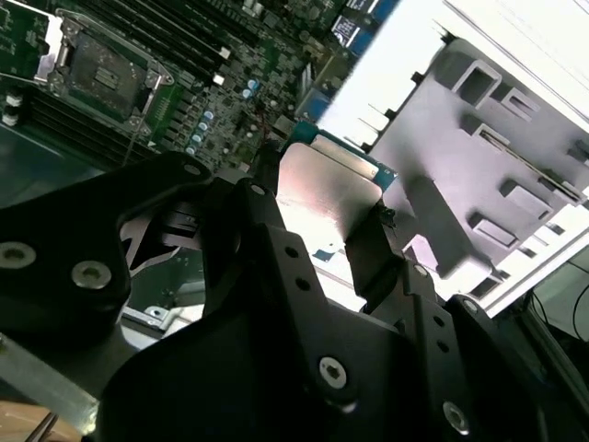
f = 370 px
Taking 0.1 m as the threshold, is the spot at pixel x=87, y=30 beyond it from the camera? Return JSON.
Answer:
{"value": true}
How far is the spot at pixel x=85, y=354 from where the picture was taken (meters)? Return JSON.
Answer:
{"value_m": 0.060}
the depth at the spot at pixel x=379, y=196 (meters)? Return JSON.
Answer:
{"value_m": 0.144}
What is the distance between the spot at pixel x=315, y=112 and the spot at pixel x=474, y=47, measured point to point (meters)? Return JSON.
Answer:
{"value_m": 0.195}
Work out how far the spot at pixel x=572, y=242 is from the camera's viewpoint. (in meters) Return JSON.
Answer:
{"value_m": 0.427}
